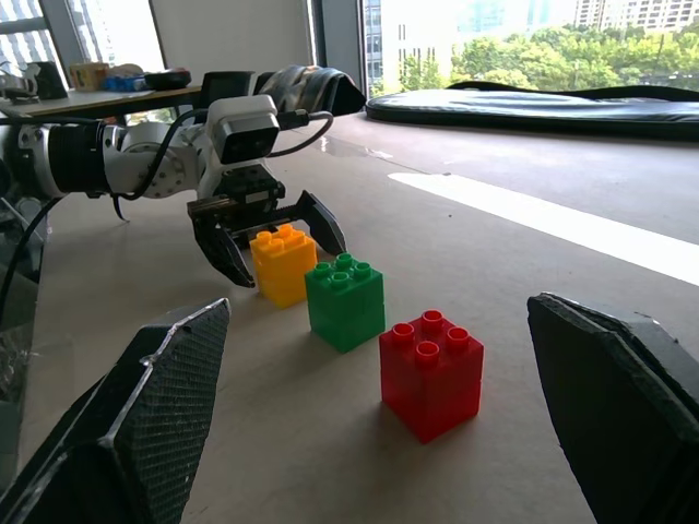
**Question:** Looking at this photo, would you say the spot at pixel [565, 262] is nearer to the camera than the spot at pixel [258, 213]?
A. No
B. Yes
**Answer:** B

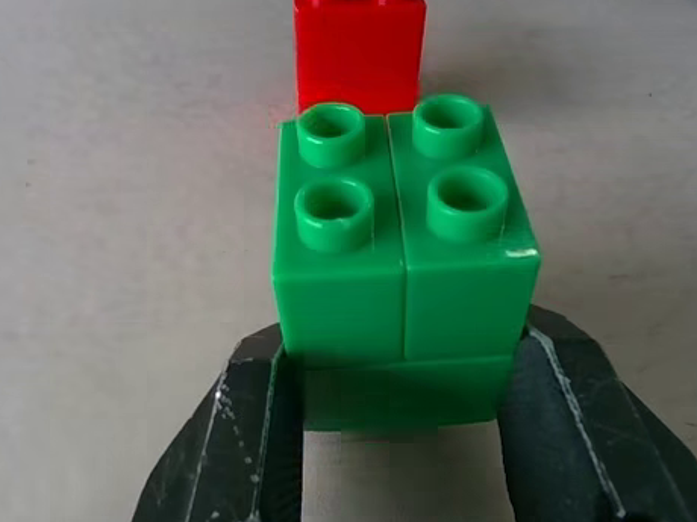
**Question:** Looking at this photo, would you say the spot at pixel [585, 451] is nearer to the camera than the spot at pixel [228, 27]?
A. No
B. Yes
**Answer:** B

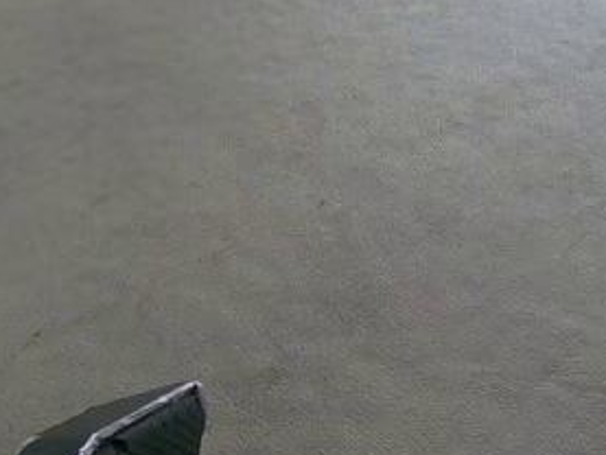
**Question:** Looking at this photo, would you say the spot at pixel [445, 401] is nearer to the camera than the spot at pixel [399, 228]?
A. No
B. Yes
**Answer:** B

